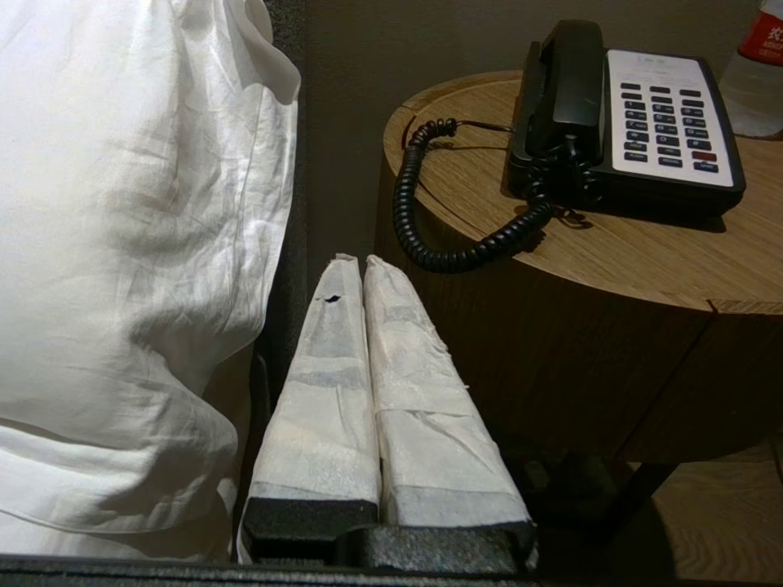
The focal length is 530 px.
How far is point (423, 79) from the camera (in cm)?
70.0
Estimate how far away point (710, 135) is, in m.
0.40
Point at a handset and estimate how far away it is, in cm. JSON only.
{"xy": [565, 116], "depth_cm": 38.1}
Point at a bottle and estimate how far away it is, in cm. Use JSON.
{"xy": [776, 68], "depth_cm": 45.6}
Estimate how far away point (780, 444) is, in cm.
91.6
